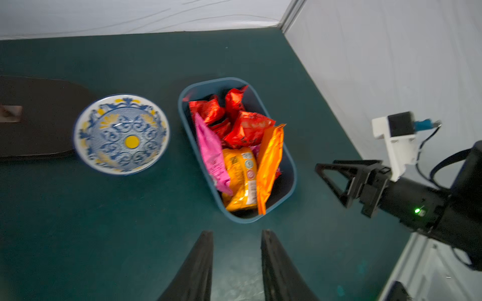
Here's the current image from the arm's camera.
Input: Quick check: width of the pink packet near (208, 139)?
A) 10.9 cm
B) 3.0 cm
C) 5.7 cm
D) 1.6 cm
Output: B) 3.0 cm
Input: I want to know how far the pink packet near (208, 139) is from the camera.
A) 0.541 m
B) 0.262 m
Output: B) 0.262 m
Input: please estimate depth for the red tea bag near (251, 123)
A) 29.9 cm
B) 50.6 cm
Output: A) 29.9 cm
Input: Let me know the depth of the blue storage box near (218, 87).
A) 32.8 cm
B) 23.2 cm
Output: A) 32.8 cm
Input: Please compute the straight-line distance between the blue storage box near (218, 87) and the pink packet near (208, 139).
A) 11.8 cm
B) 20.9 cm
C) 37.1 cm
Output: A) 11.8 cm
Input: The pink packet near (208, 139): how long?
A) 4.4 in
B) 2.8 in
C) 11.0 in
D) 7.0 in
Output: A) 4.4 in
